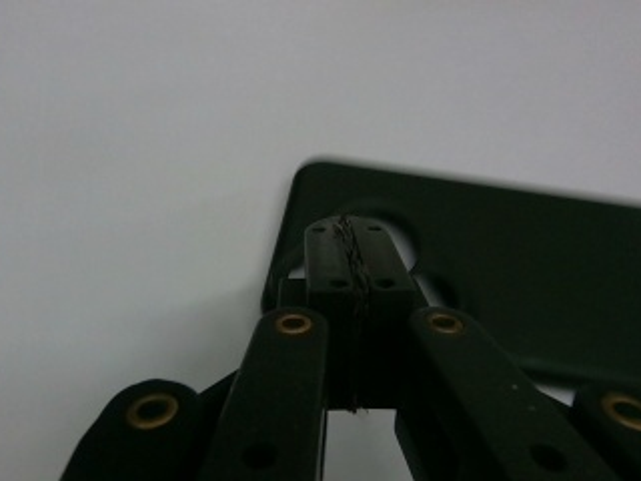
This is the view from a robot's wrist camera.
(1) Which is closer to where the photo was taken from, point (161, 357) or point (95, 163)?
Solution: Pretty sure it's point (161, 357).
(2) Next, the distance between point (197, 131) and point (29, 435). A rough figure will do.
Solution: ~13 cm
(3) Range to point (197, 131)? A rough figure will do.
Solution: Around 20 cm.
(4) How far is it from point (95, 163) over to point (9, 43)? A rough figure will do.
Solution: Straight line: 11 cm.
